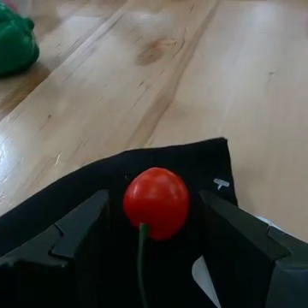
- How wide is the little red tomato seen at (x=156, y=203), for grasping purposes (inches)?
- Approximately 1 in
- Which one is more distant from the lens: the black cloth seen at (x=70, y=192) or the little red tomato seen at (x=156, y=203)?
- The black cloth
